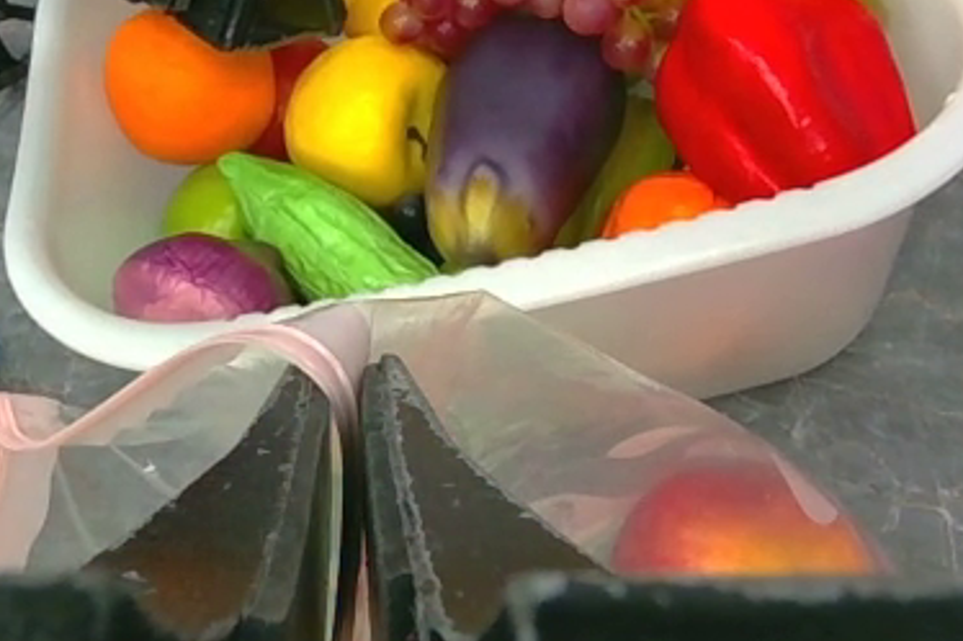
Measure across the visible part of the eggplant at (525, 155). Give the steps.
Actual span ~ 6.2 cm
Edges: (438, 112), (588, 187)
Apparent span = sqrt((588 - 438)**2 + (187 - 112)**2) = 168 px
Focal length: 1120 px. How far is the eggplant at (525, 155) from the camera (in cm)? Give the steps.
Distance = focal length * actual span / apparent span = 1120 * 6.2 / 168 = 41.3 cm
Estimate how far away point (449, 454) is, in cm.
10.5
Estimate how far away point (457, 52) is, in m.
0.46
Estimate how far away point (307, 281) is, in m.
0.42
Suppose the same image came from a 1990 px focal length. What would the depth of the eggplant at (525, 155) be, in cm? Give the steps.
Distance = focal length * actual span / apparent span = 1990 * 6.2 / 168 = 73.4 cm
